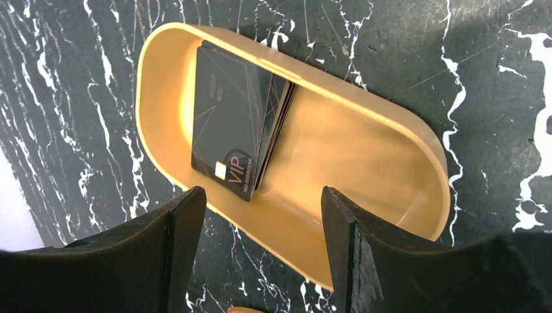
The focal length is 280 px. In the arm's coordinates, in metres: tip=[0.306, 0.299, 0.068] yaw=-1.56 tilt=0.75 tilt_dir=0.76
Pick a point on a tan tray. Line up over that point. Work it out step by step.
Tan tray: at (359, 147)
Going straight down, the gripper lands at: (299, 167)
Error right in the picture ≈ 0.037 m
Error up in the picture ≈ 0.019 m
Picture right, in the arm's axes = (cos(yaw), sin(yaw)) = (cos(-1.56), sin(-1.56)) = (0.011, -1.000)
Picture up, in the arm's axes = (-sin(yaw), cos(yaw)) = (1.000, 0.011)
Move = error right × picture right + error up × picture up = 0.037 × (0.011, -1.000) + 0.019 × (1.000, 0.011) = (0.019, -0.037) m
Goal = tip + move = (0.306, 0.299) + (0.019, -0.037) = (0.325, 0.262) m
Length of the move = √(0.019² + (-0.037)²) = 0.042 m
Lined up to begin with (within 0.02 m)? 0.042 ≥ 0.02, so no
